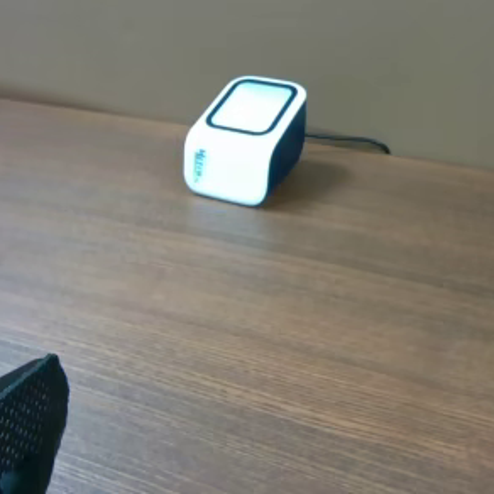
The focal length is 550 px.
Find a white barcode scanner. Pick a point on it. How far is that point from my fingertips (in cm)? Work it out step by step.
Where the fingertips would meet: at (328, 389), depth ≈ 9.5 cm
White barcode scanner: at (246, 136), depth ≈ 50.3 cm
Forward = object depth − fingertip depth = 50.3 − 9.5 = 40.8 cm
Right of the fingertips ≈ -7.7 cm
Down from the fingertips ≈ -8.2 cm
Straight-line distance = √(forward² + right² + down²) = √(40.8² + (-7.7)² + (-8.2)²) = 42.3 cm
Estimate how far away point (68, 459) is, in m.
0.275
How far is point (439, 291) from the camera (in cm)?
41.0
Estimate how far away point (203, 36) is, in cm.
63.5
